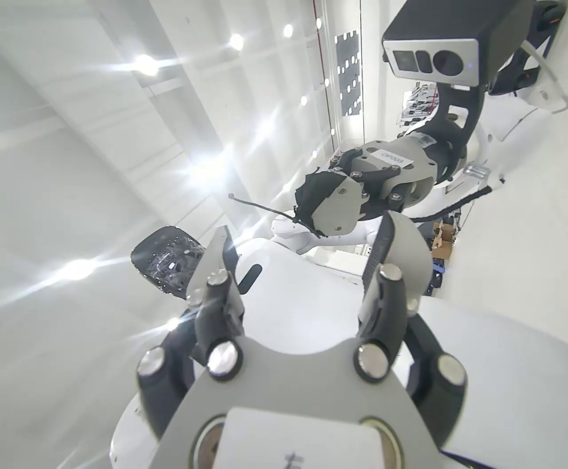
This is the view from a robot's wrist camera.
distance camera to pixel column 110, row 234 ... 3.14 m.
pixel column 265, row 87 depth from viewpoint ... 4.59 m.
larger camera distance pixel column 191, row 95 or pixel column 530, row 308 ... Pixel column 191, row 95.
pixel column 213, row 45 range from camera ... 3.63 m.
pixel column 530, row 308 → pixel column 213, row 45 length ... 5.54 m.
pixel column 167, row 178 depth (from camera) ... 3.59 m.
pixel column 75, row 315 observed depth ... 2.81 m.
